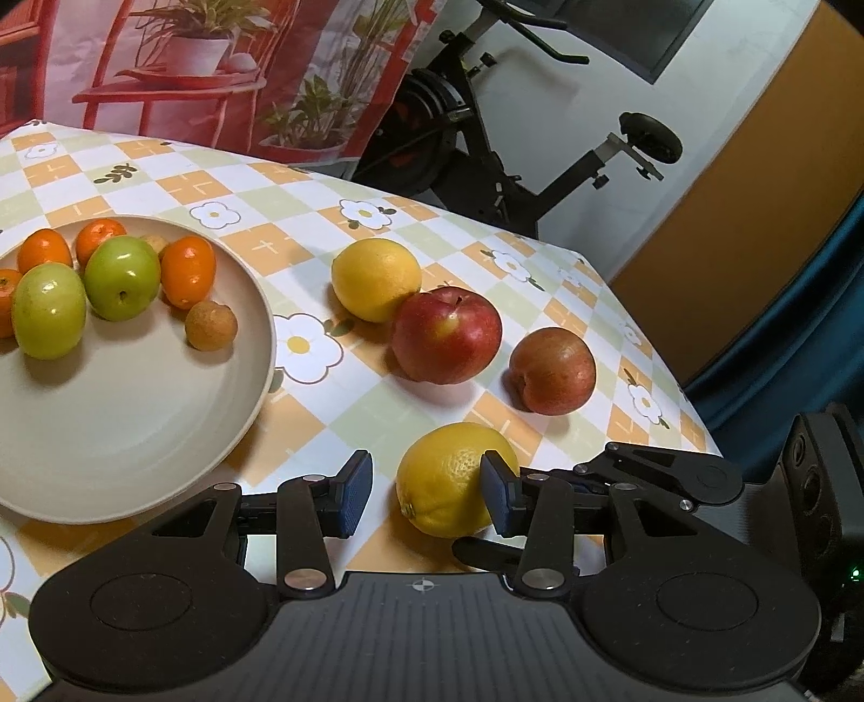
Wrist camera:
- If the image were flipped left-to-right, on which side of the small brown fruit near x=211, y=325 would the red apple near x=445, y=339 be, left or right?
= left
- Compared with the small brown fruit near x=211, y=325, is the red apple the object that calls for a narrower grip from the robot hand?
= no
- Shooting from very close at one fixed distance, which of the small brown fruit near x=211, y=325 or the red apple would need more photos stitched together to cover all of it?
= the red apple
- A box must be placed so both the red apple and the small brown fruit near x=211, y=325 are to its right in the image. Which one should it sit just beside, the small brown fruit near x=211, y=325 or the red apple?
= the small brown fruit
